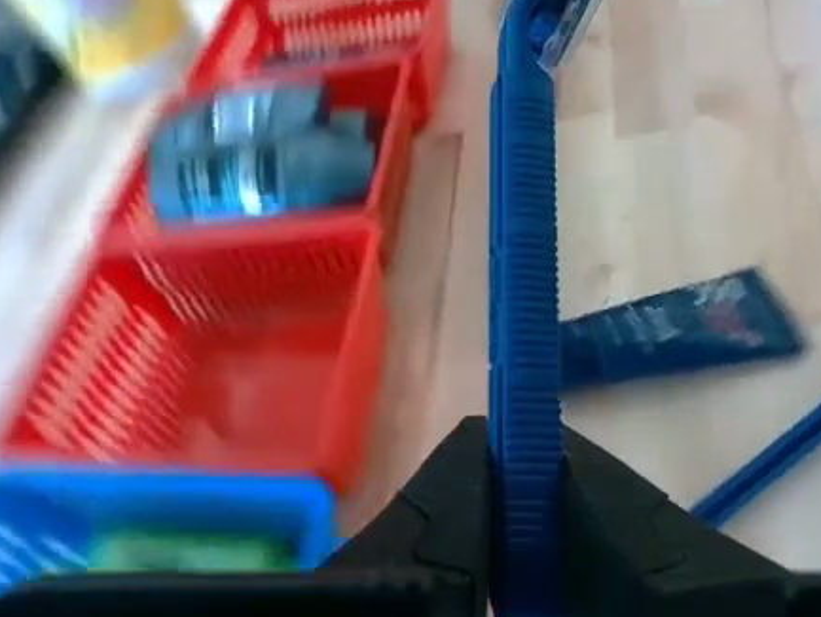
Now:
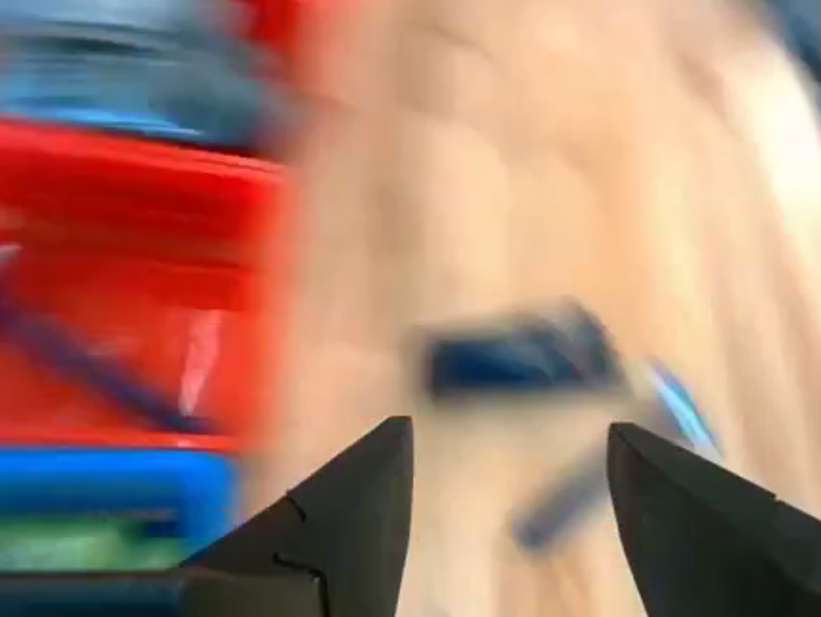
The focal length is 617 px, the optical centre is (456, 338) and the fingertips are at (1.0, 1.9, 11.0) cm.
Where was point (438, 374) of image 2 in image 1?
[573, 372]
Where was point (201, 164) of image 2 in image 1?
[307, 228]
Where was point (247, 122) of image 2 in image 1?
[343, 184]
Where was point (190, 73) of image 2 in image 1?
[294, 156]
